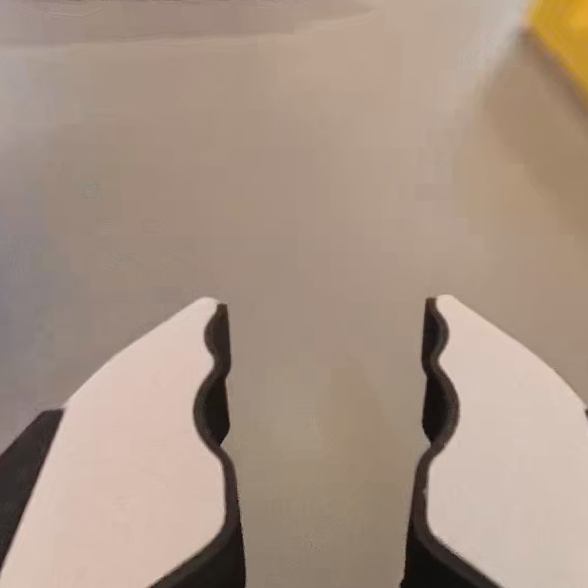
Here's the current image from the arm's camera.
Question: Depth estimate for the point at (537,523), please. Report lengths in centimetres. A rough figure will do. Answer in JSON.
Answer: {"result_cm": 7}

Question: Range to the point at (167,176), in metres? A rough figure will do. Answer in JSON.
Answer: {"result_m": 0.33}

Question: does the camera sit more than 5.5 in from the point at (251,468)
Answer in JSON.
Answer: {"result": true}

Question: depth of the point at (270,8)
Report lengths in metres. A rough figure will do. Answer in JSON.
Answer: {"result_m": 0.47}

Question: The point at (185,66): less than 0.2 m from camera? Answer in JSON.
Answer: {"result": false}

